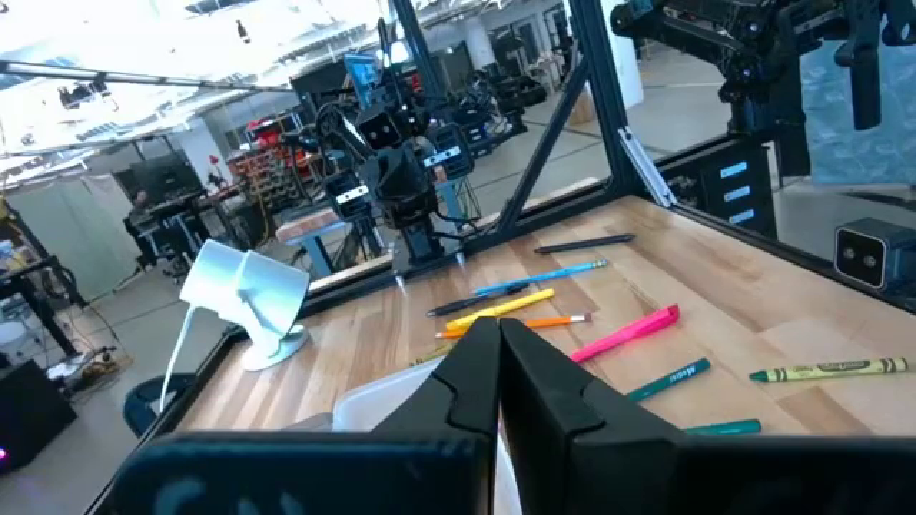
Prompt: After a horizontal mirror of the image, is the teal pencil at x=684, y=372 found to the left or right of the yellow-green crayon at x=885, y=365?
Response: right

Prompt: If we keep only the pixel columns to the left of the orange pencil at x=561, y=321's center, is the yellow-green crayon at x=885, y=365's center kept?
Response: no

